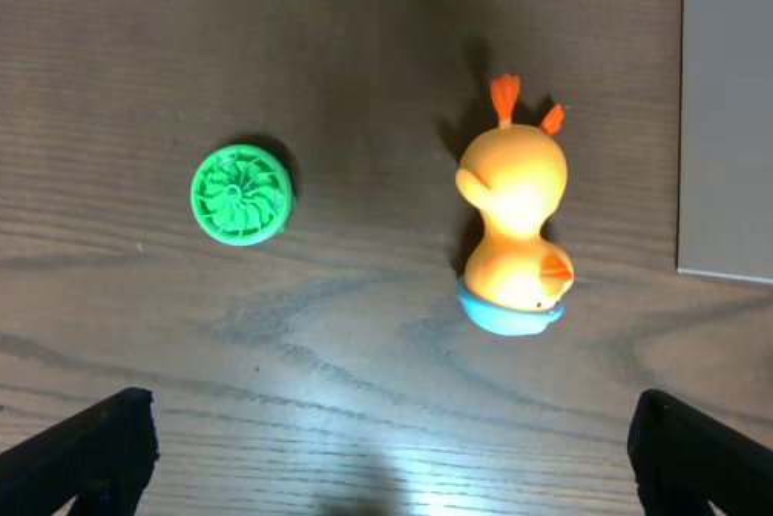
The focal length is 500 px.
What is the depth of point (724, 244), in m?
0.252
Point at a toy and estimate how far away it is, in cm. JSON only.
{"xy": [516, 280], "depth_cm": 23.2}
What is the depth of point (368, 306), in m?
0.281
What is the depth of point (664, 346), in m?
0.282
